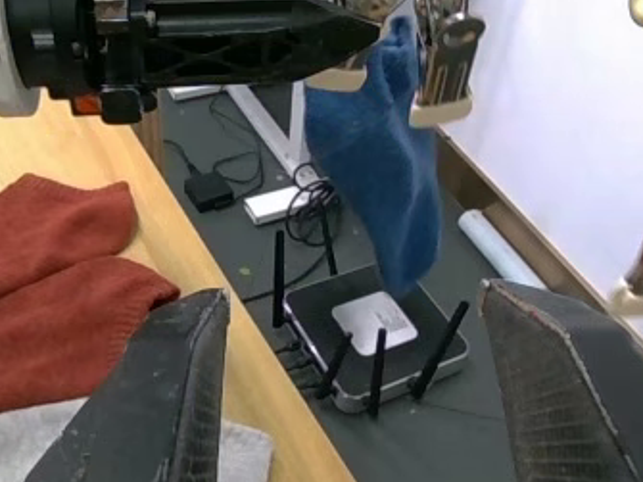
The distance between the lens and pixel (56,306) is 40.3 centimeters.
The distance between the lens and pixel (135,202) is 48.3 centimeters.
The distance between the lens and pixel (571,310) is 8.6 centimeters.
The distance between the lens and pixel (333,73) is 27.8 centimeters.
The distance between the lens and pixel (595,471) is 6.9 centimeters.
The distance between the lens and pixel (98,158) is 51.3 centimeters.
